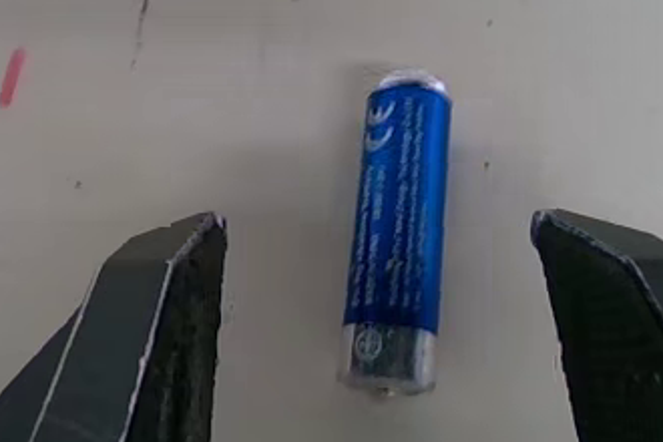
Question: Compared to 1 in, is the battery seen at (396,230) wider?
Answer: no

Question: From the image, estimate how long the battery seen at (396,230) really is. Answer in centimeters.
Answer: around 4.9 cm

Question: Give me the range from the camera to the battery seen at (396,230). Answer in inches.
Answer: around 4.6 in

